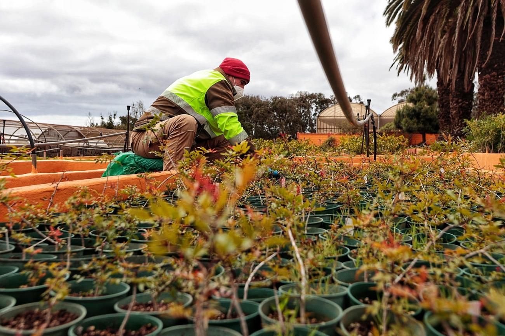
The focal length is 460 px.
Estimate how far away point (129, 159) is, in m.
3.14
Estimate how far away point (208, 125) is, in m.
3.18
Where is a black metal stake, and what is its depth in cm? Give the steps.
Position in the image: (368, 130)
Edge pixels: (368, 99), (368, 157)
Apparent size = 157 - 99 = 58 px
Real size ≈ 57.7 cm
Distance from the camera = focal length * real size / apparent size = 460 * 57.7 / 58 = 457.6 cm
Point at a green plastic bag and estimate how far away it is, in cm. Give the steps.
Position in the image: (131, 165)
Edge pixels: (107, 166), (162, 163)
Apparent size = sqrt((162 - 107)^2 + (166 - 163)^2) = 55 px
Real size ≈ 38.0 cm
Distance from the camera = focal length * real size / apparent size = 460 * 38.0 / 55 = 317.8 cm
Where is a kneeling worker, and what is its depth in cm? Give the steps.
Position in the image: (195, 115)
Edge pixels: (136, 154), (249, 77)
Apparent size = sqrt((249 - 136)^2 + (154 - 77)^2) = 137 px
Real size ≈ 89.0 cm
Distance from the camera = focal length * real size / apparent size = 460 * 89.0 / 137 = 298.8 cm
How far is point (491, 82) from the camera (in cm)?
636.1
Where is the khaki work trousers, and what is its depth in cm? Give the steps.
Position in the image: (175, 141)
Edge pixels: (129, 139), (228, 142)
Apparent size = sqrt((228 - 129)^2 + (142 - 139)^2) = 99 px
Real size ≈ 61.8 cm
Distance from the camera = focal length * real size / apparent size = 460 * 61.8 / 99 = 287.2 cm
